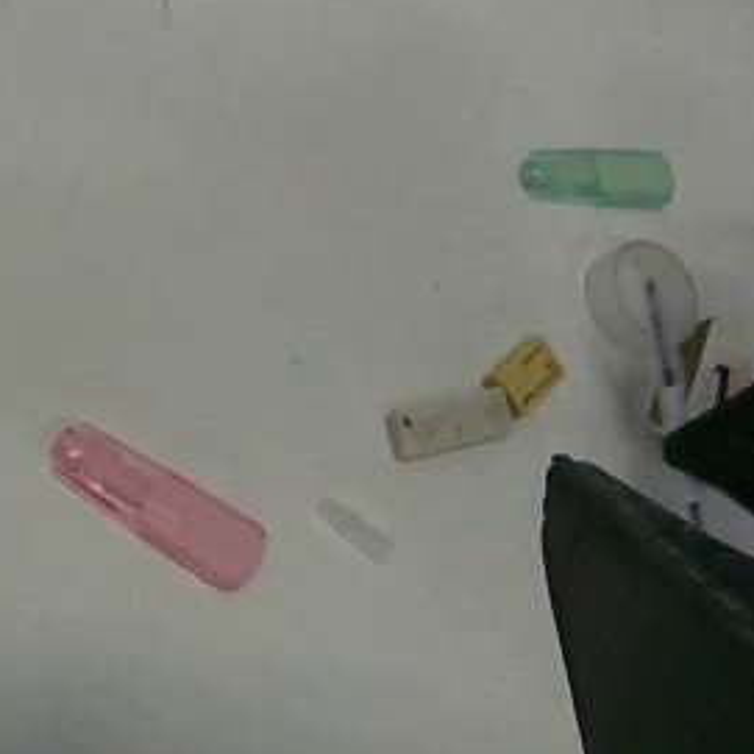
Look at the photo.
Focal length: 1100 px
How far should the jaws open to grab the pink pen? 2.4cm.
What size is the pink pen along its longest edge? 8.3cm.
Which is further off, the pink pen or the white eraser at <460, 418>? The white eraser.
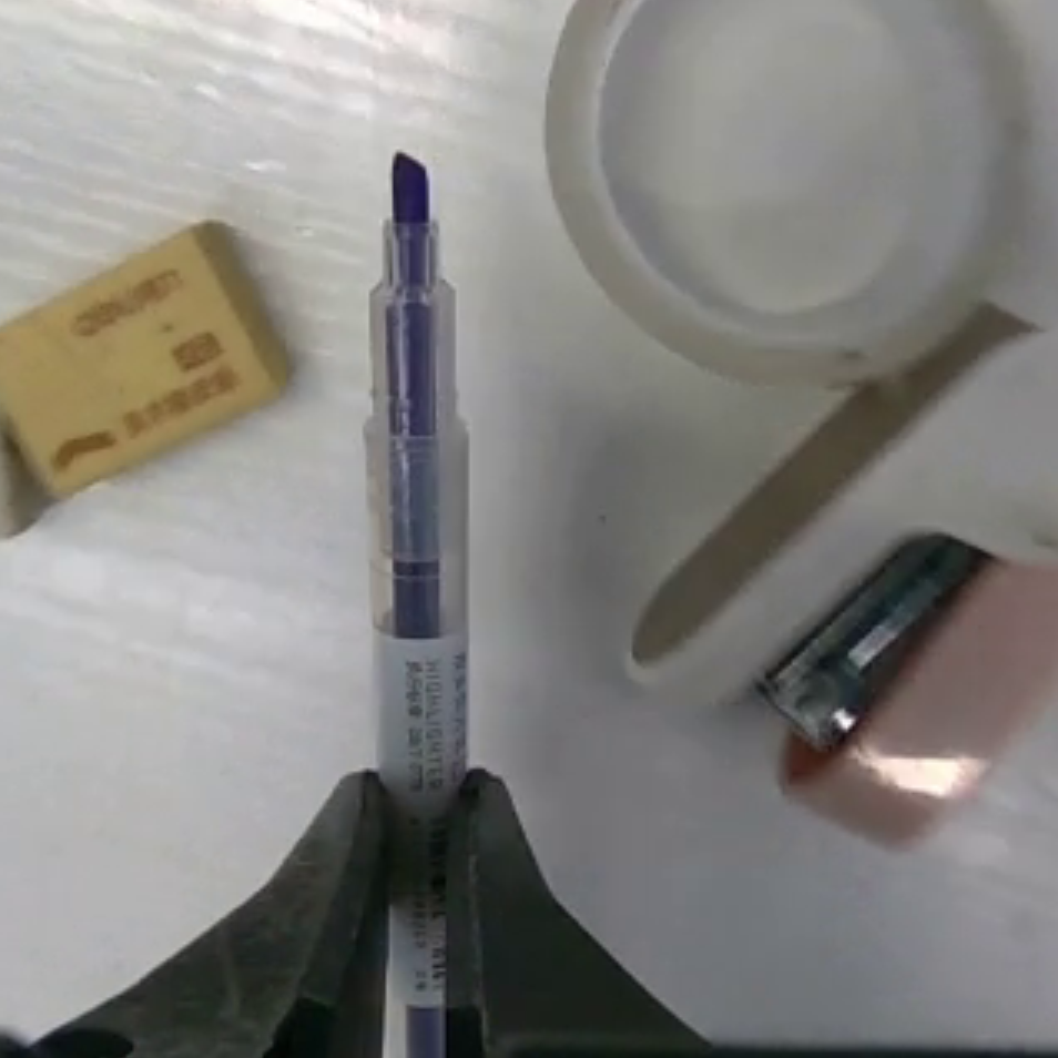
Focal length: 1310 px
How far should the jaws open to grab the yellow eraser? 2.1cm.
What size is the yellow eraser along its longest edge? 3.4cm.
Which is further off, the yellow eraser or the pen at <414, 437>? The yellow eraser.
